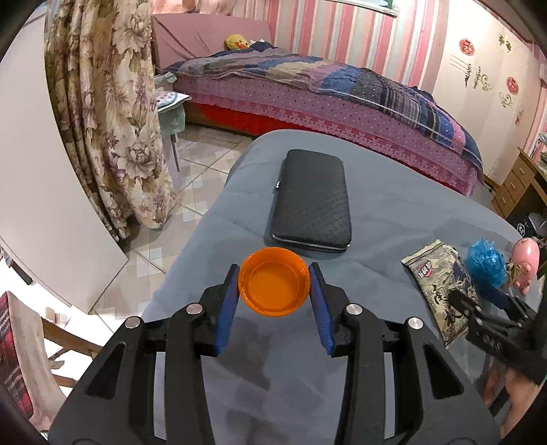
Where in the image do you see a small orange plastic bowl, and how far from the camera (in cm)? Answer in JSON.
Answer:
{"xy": [274, 288], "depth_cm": 11.5}

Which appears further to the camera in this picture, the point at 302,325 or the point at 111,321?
the point at 111,321

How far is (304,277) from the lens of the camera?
113mm

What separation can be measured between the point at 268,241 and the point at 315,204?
0.216 ft

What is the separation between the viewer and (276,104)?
106.2cm

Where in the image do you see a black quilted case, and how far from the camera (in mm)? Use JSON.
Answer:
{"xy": [313, 202], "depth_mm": 226}

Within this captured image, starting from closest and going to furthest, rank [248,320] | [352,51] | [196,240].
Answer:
[248,320] → [196,240] → [352,51]

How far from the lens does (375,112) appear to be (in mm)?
871

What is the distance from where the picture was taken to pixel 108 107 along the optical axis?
39.1 centimetres

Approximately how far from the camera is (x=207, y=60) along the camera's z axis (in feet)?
3.847

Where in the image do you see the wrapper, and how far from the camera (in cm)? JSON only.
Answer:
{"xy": [441, 288], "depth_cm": 15.9}

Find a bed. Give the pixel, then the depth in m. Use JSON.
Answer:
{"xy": [342, 96], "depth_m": 0.894}

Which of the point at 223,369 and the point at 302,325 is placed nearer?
the point at 223,369

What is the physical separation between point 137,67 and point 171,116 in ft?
1.116

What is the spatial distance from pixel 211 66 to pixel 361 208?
1366 mm

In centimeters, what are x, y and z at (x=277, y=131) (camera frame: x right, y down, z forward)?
(0.7, -15.0, 34.6)

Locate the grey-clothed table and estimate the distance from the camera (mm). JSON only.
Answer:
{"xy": [393, 205], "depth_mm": 250}

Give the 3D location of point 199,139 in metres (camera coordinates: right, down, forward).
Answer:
(-0.511, -0.541, 1.329)

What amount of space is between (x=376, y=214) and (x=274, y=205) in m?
0.125

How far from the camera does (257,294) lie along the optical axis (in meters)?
0.112

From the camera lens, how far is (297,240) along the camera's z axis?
7.71 inches

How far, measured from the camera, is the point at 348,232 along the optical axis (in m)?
0.203
